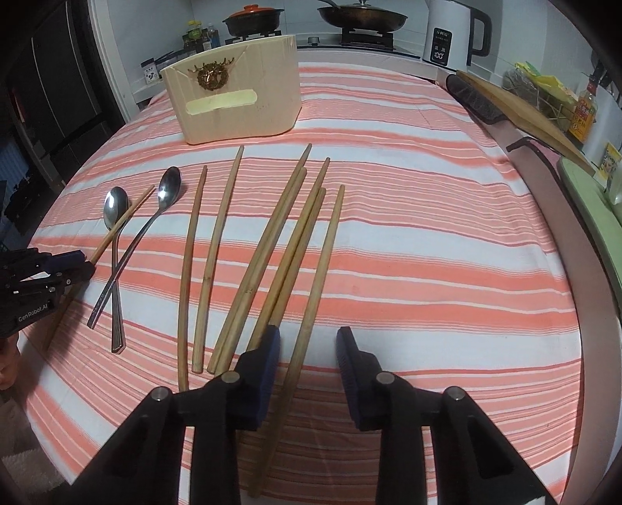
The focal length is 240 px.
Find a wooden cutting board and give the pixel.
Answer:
(521, 108)

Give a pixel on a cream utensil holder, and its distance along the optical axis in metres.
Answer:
(237, 101), 0.217 metres

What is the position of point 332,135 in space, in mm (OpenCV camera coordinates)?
(29, -155, 247)

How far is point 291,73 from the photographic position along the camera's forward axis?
0.224 metres

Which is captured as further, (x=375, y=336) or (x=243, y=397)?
(x=375, y=336)

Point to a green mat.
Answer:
[594,194]

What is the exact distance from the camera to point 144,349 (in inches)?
5.14

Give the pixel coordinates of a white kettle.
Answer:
(446, 35)

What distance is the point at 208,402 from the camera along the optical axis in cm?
6.3

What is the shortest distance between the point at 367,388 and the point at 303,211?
0.141 metres

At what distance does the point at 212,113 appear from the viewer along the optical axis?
229 millimetres

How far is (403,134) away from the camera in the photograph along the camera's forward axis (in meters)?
0.243

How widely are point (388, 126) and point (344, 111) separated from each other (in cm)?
7.0

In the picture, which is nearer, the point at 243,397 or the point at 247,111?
the point at 243,397

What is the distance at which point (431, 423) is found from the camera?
63mm

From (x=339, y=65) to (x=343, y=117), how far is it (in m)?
0.369

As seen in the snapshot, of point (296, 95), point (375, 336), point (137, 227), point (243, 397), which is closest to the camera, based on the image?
point (243, 397)

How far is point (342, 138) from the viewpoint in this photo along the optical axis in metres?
0.241

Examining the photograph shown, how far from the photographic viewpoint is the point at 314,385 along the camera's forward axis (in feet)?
0.389

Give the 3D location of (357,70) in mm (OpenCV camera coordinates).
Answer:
(126, -493, 434)

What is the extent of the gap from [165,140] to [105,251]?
0.222 meters
